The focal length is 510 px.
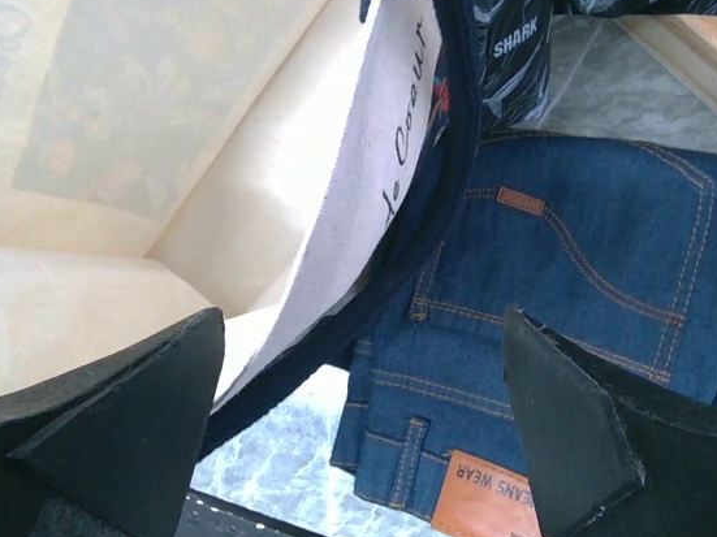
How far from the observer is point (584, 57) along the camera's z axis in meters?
0.34

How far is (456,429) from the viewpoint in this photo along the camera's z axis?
31.9 centimetres

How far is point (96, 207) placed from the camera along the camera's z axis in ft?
1.12

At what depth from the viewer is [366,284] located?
246mm

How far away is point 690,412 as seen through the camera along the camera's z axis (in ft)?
0.24

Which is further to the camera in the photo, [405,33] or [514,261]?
[514,261]

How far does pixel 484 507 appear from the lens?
12.19 inches

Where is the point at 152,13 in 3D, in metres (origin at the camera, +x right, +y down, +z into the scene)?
(-0.120, -0.149, 0.298)

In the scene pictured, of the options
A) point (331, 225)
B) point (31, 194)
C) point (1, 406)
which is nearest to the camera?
point (1, 406)

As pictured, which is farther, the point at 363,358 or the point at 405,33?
the point at 363,358

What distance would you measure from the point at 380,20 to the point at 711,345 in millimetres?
265

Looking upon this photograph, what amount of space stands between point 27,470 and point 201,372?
0.06 m

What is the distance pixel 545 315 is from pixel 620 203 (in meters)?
0.08

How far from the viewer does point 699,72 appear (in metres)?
0.29

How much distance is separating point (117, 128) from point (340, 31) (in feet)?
0.57

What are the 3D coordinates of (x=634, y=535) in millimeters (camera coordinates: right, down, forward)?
(40, 39, 73)

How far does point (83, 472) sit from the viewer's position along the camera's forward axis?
0.08 m

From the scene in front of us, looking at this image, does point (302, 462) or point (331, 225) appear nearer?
point (331, 225)

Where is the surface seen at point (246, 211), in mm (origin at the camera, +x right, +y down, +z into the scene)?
(-86, -44, 396)

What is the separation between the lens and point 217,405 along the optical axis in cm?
14.5

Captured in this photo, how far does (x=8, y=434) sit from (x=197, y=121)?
1.120 ft

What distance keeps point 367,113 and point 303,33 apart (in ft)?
0.93

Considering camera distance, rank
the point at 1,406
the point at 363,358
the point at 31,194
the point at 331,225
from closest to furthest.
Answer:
1. the point at 1,406
2. the point at 331,225
3. the point at 31,194
4. the point at 363,358
